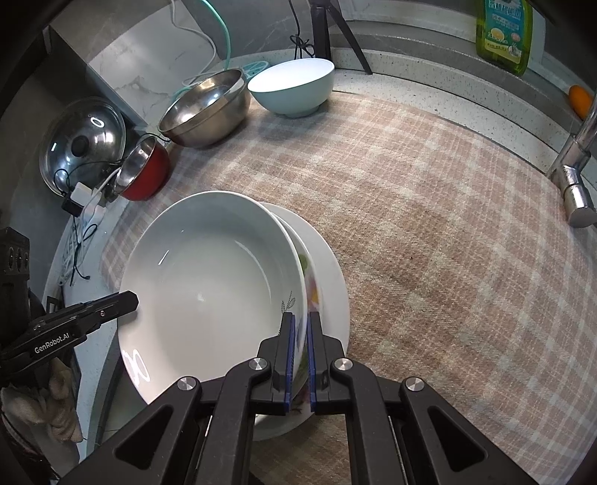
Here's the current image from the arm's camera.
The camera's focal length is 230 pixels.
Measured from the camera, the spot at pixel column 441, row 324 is 14 cm away.
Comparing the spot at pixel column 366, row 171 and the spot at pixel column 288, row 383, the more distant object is the spot at pixel column 366, row 171.
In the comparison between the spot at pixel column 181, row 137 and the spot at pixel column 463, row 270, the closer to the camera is the spot at pixel column 463, row 270.
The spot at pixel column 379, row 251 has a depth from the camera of 17 cm.
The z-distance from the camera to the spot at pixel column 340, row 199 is 20 cm.
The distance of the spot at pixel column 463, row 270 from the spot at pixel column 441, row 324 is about 5 cm.
